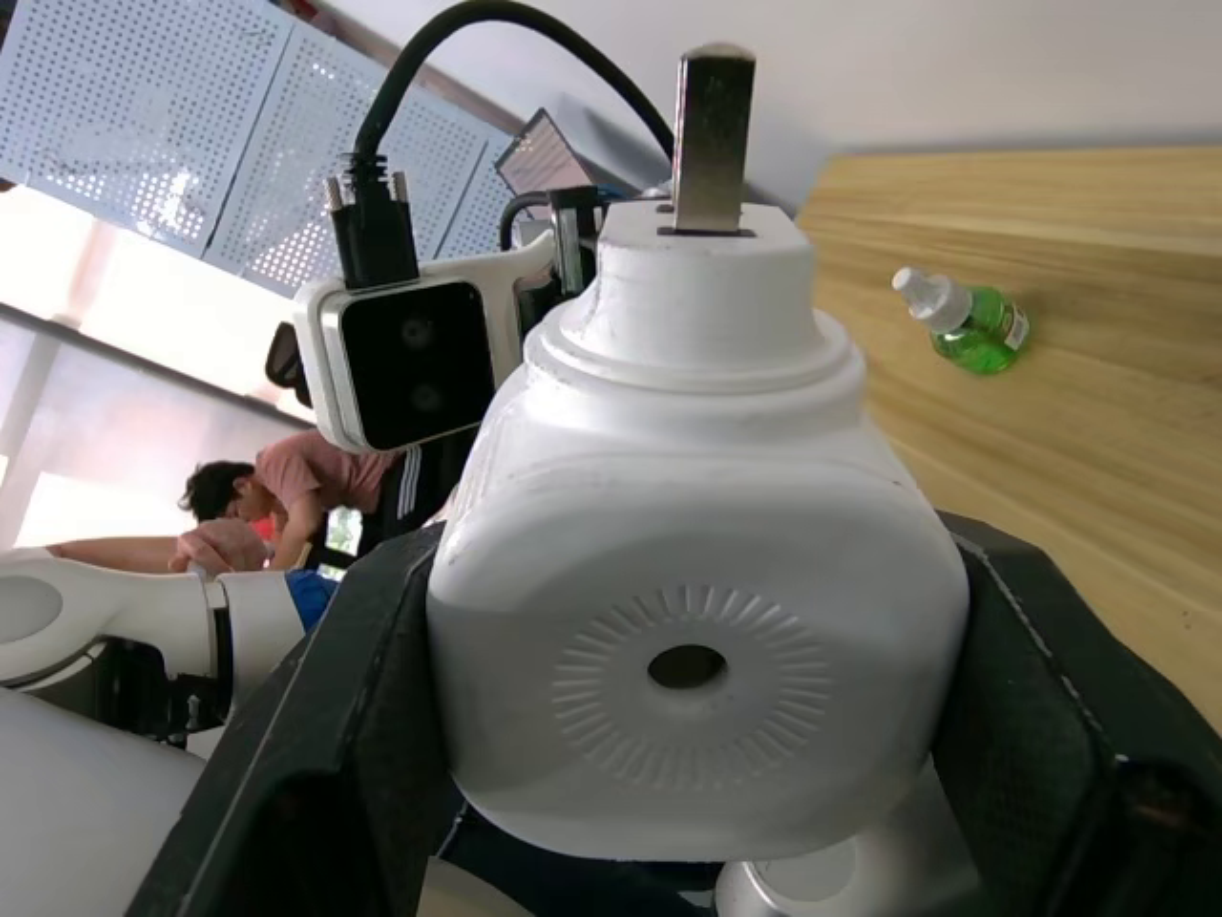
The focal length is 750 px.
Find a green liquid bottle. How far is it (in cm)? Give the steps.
Position in the image: (978, 329)
Edges: (892, 285), (1019, 348)
Apparent span = sqrt((1019 - 892)^2 + (348 - 285)^2) = 142 px
Physical span ≈ 7.7 cm
Distance = focal length * physical span / apparent span = 750 * 7.7 / 142 = 40.7 cm
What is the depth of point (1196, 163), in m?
0.347
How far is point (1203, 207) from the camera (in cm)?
33.7
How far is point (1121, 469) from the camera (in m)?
0.323
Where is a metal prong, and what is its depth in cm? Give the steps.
Position in the image: (715, 71)
Edges: (707, 231), (717, 44)
Apparent span = sqrt((717 - 707)^2 + (231 - 44)^2) = 187 px
Physical span ≈ 1.7 cm
Distance = focal length * physical span / apparent span = 750 * 1.7 / 187 = 6.8 cm
